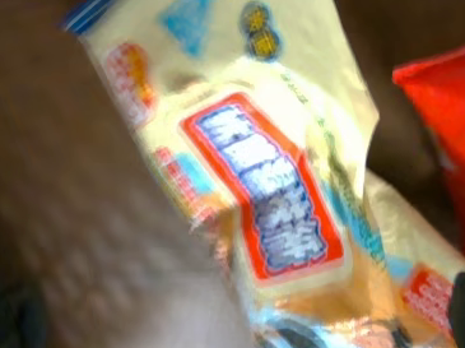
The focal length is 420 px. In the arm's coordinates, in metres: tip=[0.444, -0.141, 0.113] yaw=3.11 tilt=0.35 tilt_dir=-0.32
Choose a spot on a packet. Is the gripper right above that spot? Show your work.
Packet: pixel (208, 29)
Where the gripper would land: (315, 170)
Offset right in the image ≈ -0.042 m
Offset up in the image ≈ 0.054 m
Image right, in the arm's axes = (cos(yaw), sin(yaw)) = (cos(3.11), sin(3.11)) = (-1.000, 0.032)
Image up, in the arm's axes = (-sin(yaw), cos(yaw)) = (-0.032, -1.000)
Move = offset right × image right + offset up × image up = -0.042 × (-1.000, 0.032) + 0.054 × (-0.032, -1.000) = (0.040, -0.055) m
Target = tip + move = (0.444, -0.141) + (0.040, -0.055) = (0.484, -0.196) m
Length of the move = √(0.040² + (-0.055)²) = 0.068 m
Lined up (within 0.02 m)? 0.068 ≥ 0.02, so no
